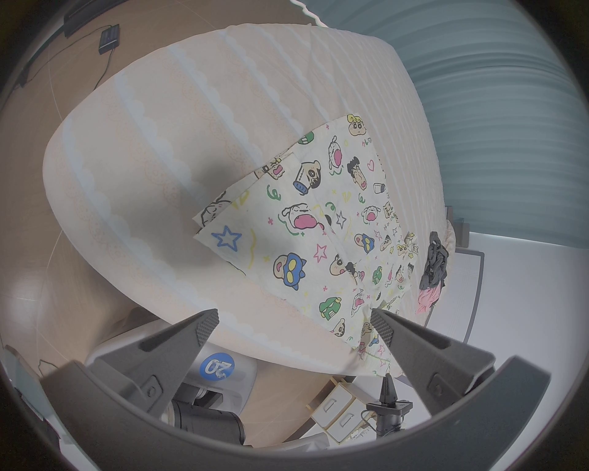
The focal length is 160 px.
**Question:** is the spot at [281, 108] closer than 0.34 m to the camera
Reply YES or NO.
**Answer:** YES.

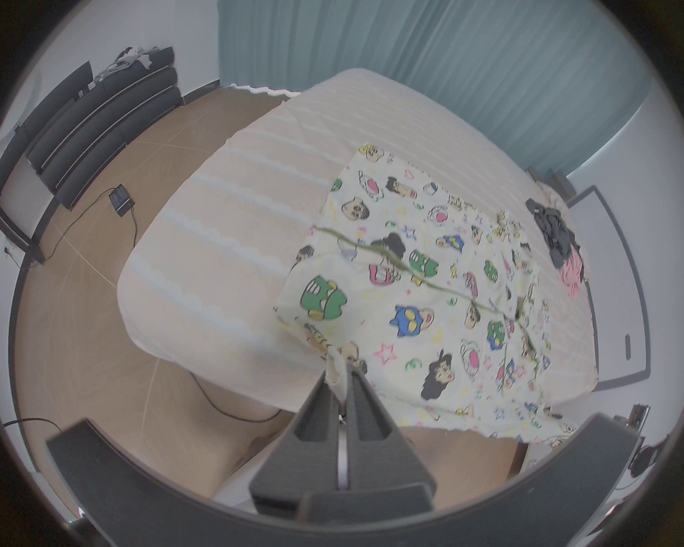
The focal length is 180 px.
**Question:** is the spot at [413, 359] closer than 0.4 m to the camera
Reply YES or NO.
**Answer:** YES.

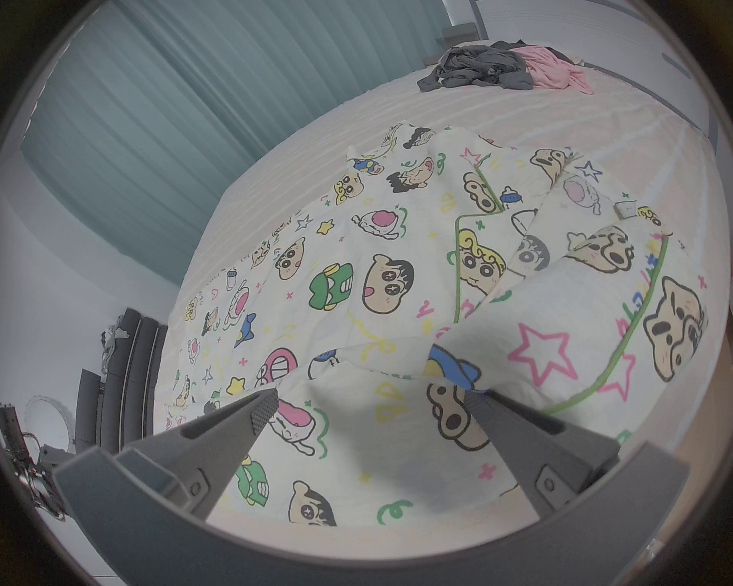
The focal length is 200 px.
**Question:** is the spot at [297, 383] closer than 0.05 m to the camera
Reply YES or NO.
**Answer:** NO.

